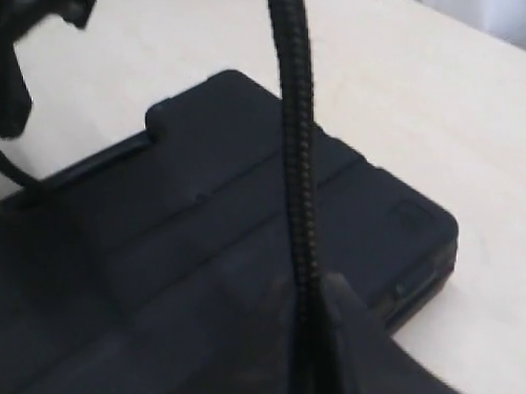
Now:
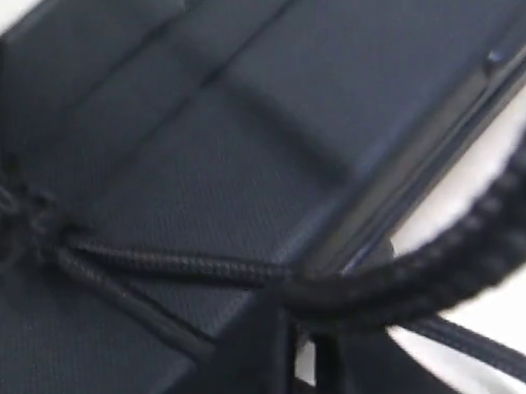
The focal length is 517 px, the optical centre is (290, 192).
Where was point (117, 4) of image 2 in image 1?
[145, 188]
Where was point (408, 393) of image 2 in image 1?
on the gripper
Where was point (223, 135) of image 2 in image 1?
[206, 308]
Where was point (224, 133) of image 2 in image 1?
[207, 307]
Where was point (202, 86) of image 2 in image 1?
[197, 267]
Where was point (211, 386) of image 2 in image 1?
on the gripper
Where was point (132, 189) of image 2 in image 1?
[131, 337]
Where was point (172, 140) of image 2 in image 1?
[168, 304]
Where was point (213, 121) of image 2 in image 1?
[201, 295]
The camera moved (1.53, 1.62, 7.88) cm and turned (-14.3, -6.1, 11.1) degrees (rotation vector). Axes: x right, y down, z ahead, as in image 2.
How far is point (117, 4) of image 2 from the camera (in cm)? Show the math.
In image 1: (145, 188)
Lens distortion: small
Corrected for the turn = (145, 188) rotated by (14.3, 6.1, -11.1) degrees = (189, 82)
Parallax in y = 82 - 4 = 78 px
Pixels from centre = 82 - 192 = -110 px
Depth = (focal length * move down - pixels from centre * move ahead) / parallax = (517 * 1.62 - (-110) * 7.88) / 78 = (837.54 - (-866.8)) / 78 = 1704.34 / 78 = 21.9 cm
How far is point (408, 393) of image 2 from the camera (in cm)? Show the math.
In image 1: it moves with the camera, so can't triangulate
Depth by eye ≈ 6.9 cm
